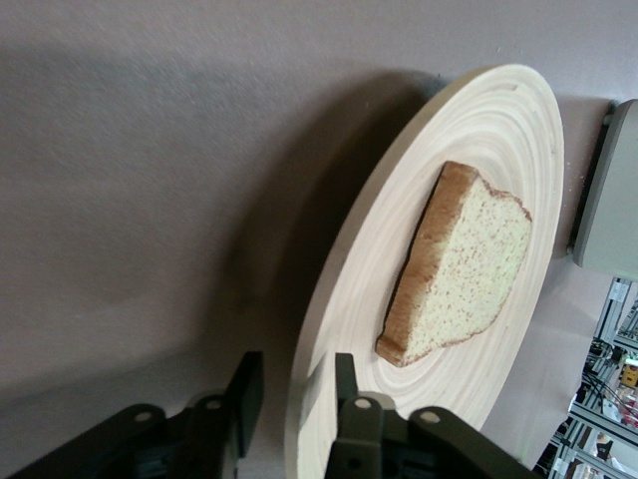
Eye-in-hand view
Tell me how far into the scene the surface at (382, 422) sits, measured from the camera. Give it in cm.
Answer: Around 11.1 cm.
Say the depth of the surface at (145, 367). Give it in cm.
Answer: Its depth is about 14.2 cm.
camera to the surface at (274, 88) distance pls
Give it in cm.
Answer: Roughly 14.9 cm.
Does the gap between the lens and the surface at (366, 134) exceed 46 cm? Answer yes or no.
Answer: no
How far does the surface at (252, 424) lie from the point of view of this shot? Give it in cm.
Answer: Estimated at 14.7 cm.
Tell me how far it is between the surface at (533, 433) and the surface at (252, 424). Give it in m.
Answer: Straight line: 0.931 m.
